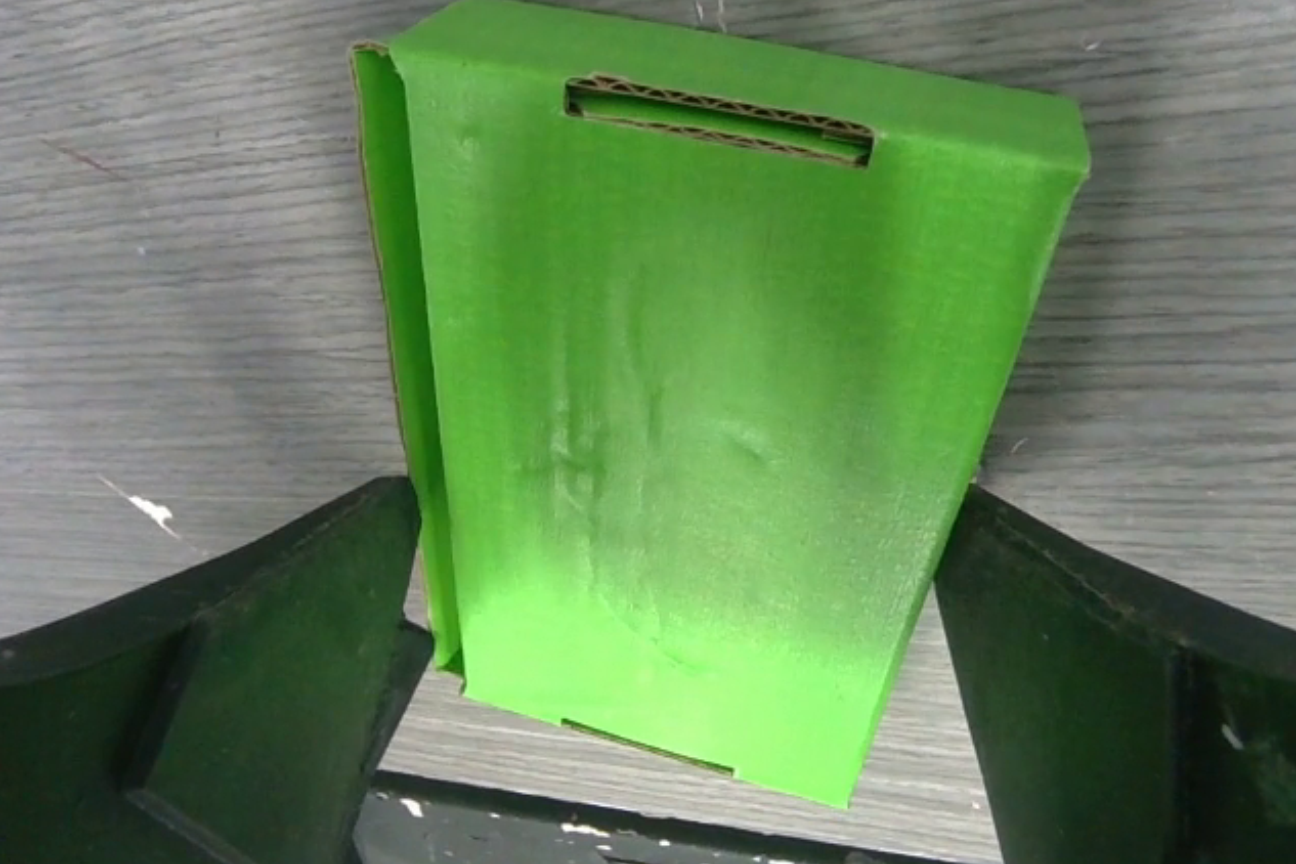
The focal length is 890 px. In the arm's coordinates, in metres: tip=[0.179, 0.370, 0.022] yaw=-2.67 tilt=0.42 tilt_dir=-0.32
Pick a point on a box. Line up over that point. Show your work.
Box: pixel (715, 228)
Going straight down, the gripper lands at: (665, 501)
Gap right in the image ≈ 0.012 m
Gap up in the image ≈ 0.057 m
Image right, in the arm's axes = (cos(yaw), sin(yaw)) = (cos(-2.67), sin(-2.67)) = (-0.891, -0.454)
Image up, in the arm's axes = (-sin(yaw), cos(yaw)) = (0.454, -0.891)
Move = gap right × image right + gap up × image up = 0.012 × (-0.891, -0.454) + 0.057 × (0.454, -0.891) = (0.015, -0.056) m
New position = tip + move = (0.179, 0.370) + (0.015, -0.056) = (0.194, 0.314) m
Distance to move = √(0.015² + (-0.056)²) = 0.058 m
Lined up before the move (within 0.02 m)? 0.058 ≥ 0.02, so no
